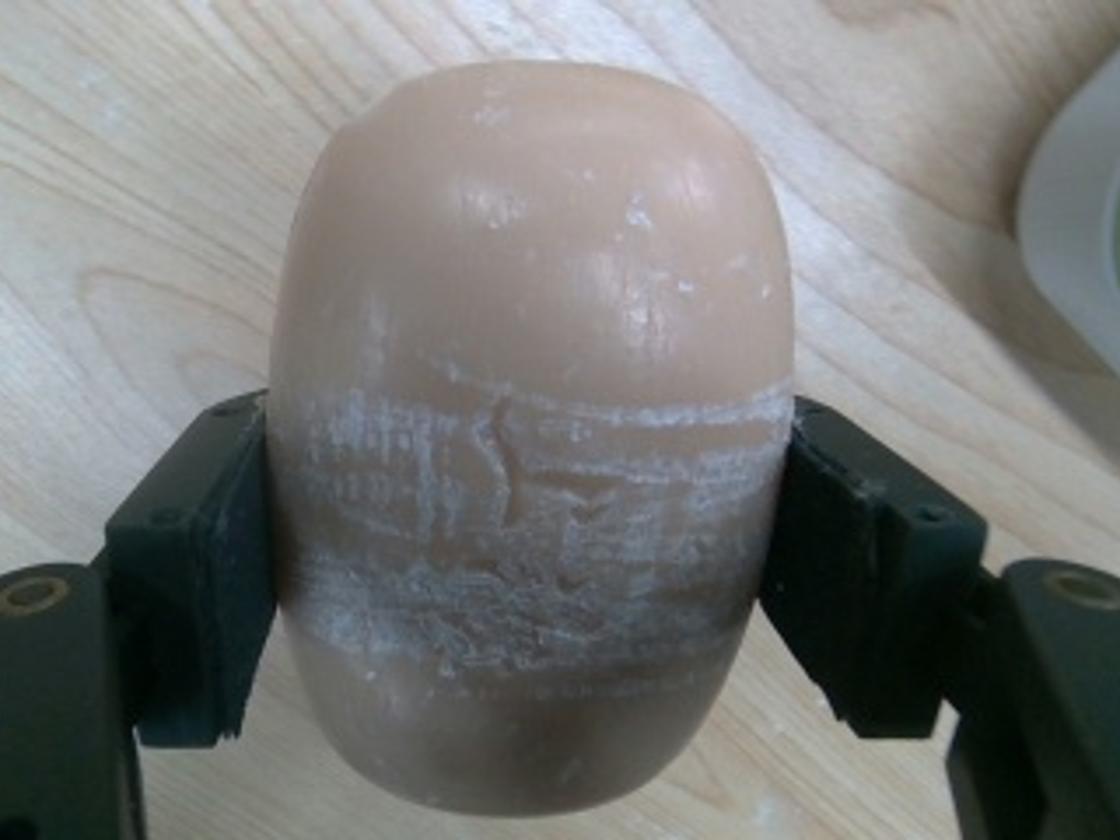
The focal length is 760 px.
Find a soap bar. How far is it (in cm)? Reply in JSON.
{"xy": [530, 435], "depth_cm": 6.9}
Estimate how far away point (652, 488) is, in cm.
7.2
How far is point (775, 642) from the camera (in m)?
0.16
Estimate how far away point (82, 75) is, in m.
0.12
